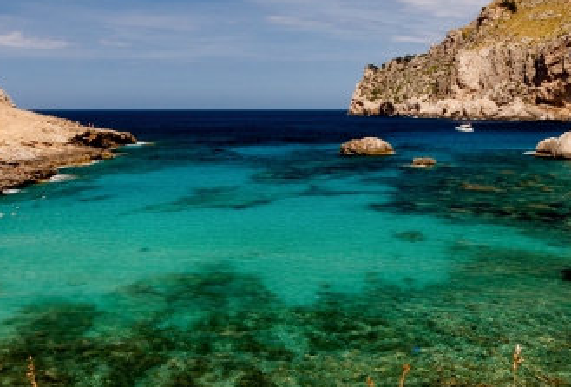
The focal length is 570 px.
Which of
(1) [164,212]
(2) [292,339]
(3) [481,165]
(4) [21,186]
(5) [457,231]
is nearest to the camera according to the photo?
(2) [292,339]

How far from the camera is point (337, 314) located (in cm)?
2008

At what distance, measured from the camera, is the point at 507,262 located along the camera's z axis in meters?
26.1

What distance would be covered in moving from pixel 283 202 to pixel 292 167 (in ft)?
75.4

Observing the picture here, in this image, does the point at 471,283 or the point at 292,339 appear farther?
the point at 471,283

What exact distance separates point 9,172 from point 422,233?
117ft

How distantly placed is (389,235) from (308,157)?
46.0 metres

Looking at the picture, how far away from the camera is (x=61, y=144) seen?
230ft

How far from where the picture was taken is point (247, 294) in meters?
22.3

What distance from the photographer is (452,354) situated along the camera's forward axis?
54.4 feet

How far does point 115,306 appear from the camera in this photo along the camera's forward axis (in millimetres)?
20799

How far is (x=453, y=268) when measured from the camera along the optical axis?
25.5 metres

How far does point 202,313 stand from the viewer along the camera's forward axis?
20201 mm

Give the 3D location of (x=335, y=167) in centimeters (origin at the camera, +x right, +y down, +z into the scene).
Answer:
(576, -314, 6463)

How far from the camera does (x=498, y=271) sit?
81.3 feet

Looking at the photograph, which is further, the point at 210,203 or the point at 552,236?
the point at 210,203

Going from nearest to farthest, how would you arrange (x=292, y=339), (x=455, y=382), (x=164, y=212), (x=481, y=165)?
(x=455, y=382) < (x=292, y=339) < (x=164, y=212) < (x=481, y=165)

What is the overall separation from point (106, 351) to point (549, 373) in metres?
12.3

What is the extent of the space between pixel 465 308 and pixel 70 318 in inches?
542

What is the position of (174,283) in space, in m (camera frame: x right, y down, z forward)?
(-4.55, 3.63, 23.50)

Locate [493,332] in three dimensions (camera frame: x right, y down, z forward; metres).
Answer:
(6.56, 4.31, 18.14)

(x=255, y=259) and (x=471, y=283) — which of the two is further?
(x=255, y=259)

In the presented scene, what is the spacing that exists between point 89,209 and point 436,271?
24844 mm
